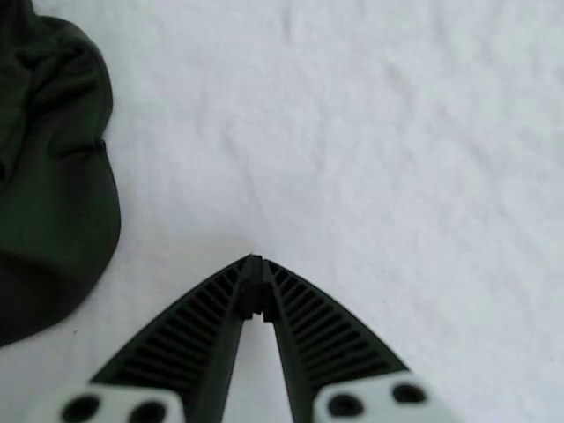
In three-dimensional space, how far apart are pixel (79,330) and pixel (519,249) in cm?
15.1 centimeters.
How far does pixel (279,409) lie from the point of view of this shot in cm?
13.5 centimeters.
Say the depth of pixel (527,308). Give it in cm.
12.7 centimeters.
